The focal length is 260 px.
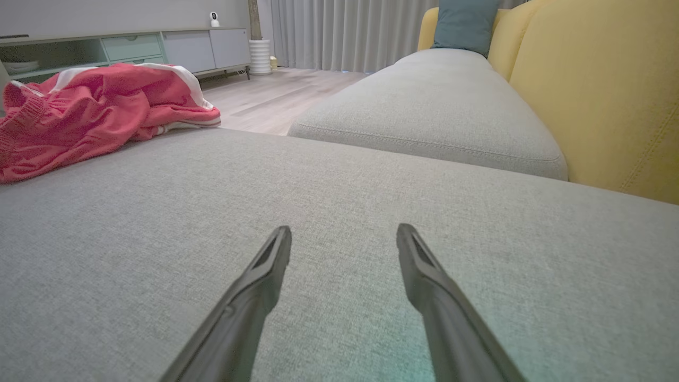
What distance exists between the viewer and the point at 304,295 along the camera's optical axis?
0.140 metres

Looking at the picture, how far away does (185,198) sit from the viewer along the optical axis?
21.8 centimetres

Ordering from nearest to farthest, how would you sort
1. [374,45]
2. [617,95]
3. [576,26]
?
[617,95] → [576,26] → [374,45]

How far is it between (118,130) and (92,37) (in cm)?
204.8

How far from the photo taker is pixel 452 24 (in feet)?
6.895

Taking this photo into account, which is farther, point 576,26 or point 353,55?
point 353,55

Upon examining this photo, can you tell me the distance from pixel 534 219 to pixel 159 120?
17.89 inches

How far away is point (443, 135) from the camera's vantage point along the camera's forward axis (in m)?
0.474

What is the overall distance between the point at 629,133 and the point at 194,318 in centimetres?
55.9

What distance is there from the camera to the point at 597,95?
0.435 m

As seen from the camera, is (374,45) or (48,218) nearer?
(48,218)

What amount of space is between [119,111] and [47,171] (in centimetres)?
10.7

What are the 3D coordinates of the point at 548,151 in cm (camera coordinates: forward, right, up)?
(44.0, 35.9, 10.5)

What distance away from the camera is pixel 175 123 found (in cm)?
39.4

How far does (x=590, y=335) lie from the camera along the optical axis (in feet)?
0.393

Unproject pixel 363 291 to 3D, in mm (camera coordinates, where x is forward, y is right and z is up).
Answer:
(141, 13, -43)

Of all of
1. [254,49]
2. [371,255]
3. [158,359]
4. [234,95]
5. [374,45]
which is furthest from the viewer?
[374,45]

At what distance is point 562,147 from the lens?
515 mm

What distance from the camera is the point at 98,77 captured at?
1.017ft

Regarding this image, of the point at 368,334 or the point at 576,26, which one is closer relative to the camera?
the point at 368,334

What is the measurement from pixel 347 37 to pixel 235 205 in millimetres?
3802

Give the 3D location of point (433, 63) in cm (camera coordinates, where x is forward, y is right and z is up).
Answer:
(121.0, 43.9, 69.7)

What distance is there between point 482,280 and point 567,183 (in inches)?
8.35
